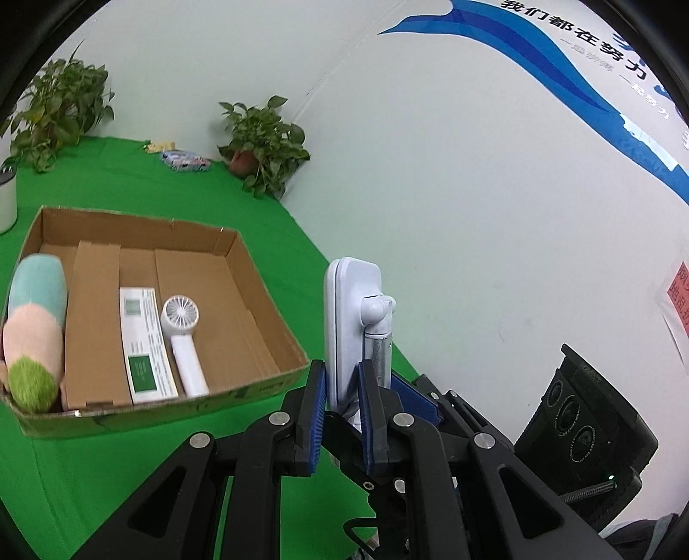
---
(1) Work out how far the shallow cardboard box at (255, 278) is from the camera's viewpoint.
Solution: It's 20.5 inches away.
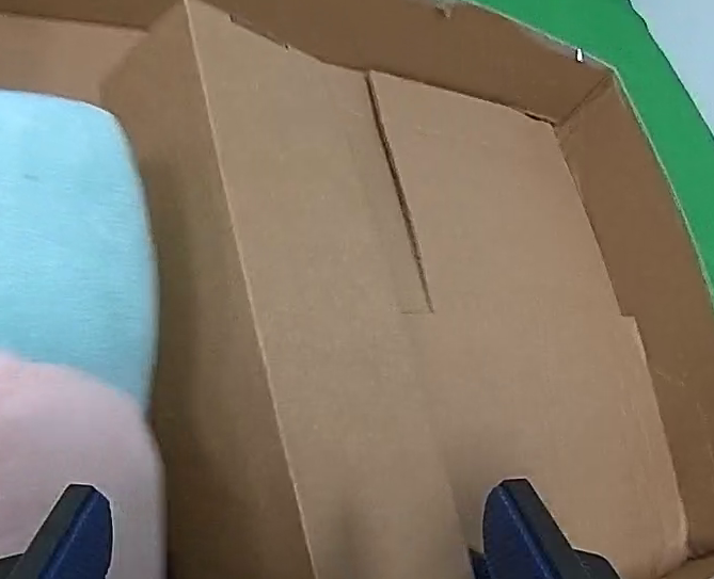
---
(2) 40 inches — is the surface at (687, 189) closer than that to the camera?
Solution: Yes.
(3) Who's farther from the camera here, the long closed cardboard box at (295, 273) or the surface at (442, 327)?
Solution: The surface at (442, 327) is the farther one.
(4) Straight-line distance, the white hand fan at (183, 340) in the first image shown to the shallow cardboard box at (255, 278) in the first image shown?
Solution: roughly 8.5 inches
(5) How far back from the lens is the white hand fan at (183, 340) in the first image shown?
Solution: Maybe 13.4 inches.
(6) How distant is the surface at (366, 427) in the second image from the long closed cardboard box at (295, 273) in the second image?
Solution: ~2.2 inches
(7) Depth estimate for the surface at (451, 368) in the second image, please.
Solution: I'd say 13.5 inches.
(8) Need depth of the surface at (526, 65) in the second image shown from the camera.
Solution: 17.7 inches.
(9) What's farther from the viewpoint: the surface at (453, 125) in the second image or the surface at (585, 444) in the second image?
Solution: The more distant is the surface at (453, 125) in the second image.
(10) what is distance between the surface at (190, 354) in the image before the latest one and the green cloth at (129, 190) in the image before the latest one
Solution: It's about 24.4 inches.
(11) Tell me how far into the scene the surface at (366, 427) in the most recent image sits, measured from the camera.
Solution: It's about 8.5 inches away.
